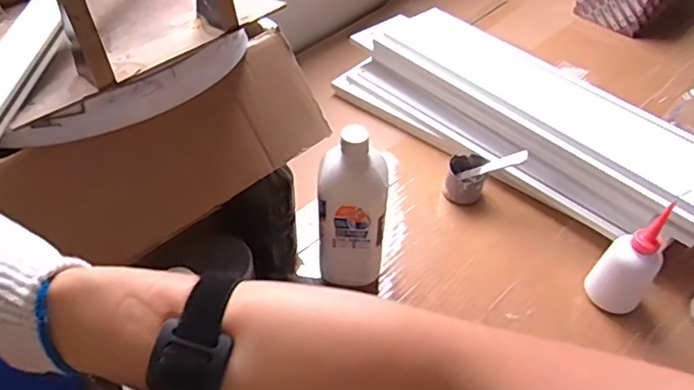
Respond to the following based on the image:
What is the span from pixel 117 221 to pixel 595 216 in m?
0.615

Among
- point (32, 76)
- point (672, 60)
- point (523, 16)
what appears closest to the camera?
point (32, 76)

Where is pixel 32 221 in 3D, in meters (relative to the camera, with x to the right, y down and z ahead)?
(-0.271, 0.024, 0.453)

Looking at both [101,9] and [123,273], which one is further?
[101,9]

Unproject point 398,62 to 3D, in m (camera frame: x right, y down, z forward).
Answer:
(0.087, -0.230, 0.958)

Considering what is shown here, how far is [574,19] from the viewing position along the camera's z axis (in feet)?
4.431

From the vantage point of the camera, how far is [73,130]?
1.518 ft

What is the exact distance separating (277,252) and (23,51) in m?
0.361

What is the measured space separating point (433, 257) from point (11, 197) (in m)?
0.496

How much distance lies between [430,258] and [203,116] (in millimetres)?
356

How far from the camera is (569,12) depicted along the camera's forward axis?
1355mm

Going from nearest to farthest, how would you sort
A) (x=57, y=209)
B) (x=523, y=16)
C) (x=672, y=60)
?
(x=57, y=209), (x=672, y=60), (x=523, y=16)

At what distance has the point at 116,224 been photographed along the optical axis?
499 millimetres

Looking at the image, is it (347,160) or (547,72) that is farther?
(547,72)

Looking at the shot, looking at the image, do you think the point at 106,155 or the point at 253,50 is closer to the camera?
the point at 106,155

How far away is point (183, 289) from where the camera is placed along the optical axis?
264mm

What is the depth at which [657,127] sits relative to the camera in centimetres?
78.4

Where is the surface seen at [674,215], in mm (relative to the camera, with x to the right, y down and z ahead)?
(395, 26, 680)

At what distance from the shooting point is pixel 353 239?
63.9 cm

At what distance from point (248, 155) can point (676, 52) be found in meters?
1.058

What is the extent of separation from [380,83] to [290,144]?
451mm

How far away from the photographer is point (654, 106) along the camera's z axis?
108.9 cm

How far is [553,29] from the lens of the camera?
1.386 m
